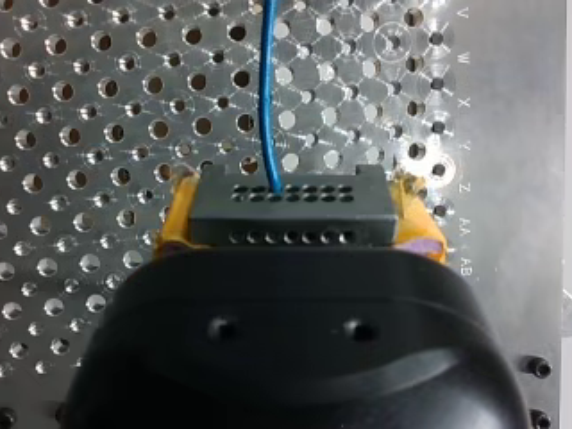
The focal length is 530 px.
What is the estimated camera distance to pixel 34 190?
24.9cm

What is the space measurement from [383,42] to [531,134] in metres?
0.084

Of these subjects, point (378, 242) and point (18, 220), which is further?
point (18, 220)

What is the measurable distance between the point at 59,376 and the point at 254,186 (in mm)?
197

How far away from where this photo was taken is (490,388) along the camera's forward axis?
0.070 metres

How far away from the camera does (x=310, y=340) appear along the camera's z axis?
2.79 inches

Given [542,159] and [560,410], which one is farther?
[560,410]

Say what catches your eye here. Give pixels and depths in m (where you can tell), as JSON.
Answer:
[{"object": "black connector", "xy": [292, 204], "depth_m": 0.115}, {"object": "blue cable", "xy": [267, 99]}]

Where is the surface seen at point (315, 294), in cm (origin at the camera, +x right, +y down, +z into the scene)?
(0.4, 1.2, 7.9)

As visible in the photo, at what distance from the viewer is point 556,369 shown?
280 mm

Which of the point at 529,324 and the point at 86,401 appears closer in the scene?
the point at 86,401

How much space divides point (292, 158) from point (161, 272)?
175 mm

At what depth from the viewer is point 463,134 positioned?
0.257m

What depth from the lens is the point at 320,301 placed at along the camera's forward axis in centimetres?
7.7

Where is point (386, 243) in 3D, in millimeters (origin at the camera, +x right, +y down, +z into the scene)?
(21, 6, 114)

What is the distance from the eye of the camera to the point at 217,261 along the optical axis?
0.280ft

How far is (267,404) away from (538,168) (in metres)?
0.239

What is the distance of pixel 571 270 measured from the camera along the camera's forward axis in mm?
293
